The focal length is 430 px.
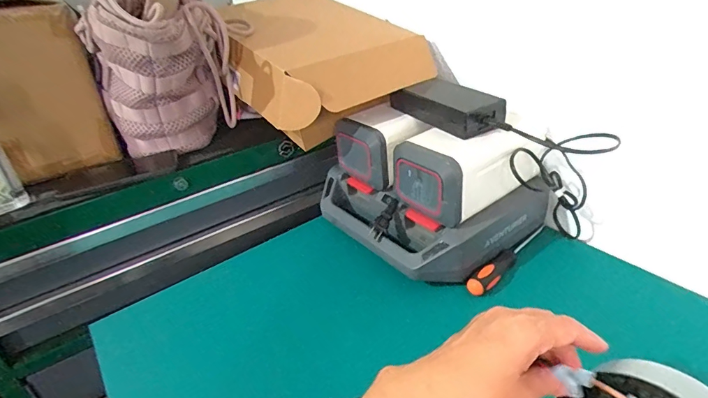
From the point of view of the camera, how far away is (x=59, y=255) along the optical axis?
0.58 m

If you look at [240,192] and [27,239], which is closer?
[27,239]

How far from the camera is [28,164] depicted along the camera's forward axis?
59.5cm

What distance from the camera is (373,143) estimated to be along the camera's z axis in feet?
1.97

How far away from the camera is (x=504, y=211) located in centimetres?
55.9

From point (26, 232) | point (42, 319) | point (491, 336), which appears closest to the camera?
point (491, 336)

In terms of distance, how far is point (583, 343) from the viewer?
11.77 inches

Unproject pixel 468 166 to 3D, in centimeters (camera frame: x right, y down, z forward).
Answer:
(13.5, -3.8, 50.2)

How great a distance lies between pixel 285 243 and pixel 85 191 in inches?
11.08

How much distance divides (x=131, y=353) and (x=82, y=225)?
0.18 metres

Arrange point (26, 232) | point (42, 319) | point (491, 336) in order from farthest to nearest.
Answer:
point (42, 319) > point (26, 232) > point (491, 336)

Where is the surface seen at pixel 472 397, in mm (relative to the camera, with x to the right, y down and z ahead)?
(72, 121, 261)

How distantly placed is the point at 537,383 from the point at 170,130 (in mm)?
563

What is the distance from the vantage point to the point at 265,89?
0.62m

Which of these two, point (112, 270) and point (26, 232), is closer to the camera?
point (26, 232)

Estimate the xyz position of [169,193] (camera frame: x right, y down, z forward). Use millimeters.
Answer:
(-270, -8, 627)

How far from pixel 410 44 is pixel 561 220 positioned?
341 mm

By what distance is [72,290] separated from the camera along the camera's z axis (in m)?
0.61

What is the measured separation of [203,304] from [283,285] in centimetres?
11.8

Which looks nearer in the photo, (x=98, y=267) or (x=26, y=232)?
(x=26, y=232)

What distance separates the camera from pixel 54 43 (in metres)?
0.56

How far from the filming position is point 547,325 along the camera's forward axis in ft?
0.92

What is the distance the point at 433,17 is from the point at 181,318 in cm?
144.7
